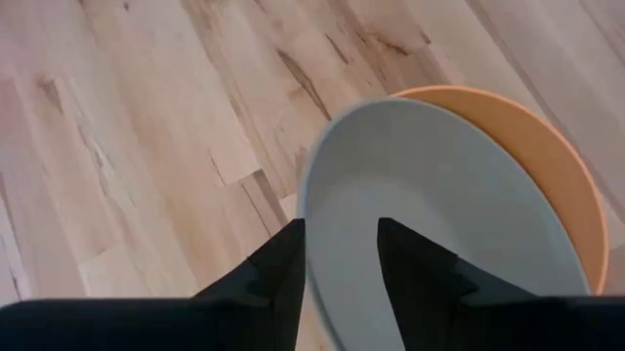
From where the picture was taken, the surface at column 74, row 136 is about 28 cm away.
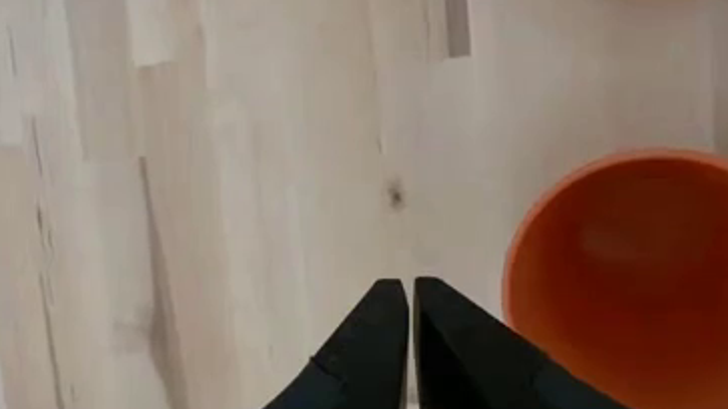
From where the picture was taken, the surface at column 692, row 7 is about 24 cm away.
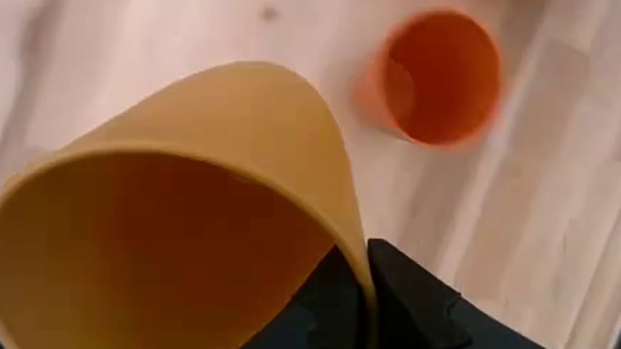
From where the picture was taken, the surface at column 457, row 315 is about 7 cm away.
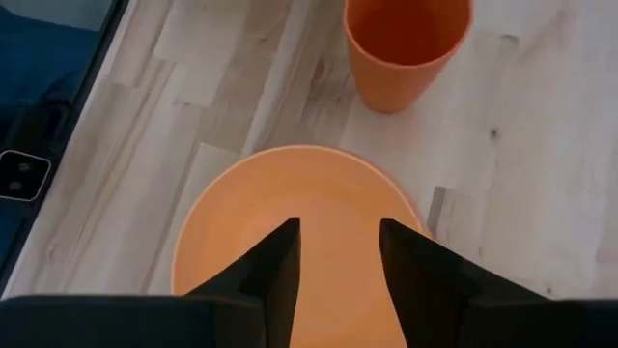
From where the picture was taken, the surface at column 134, row 246 is about 29 cm away.
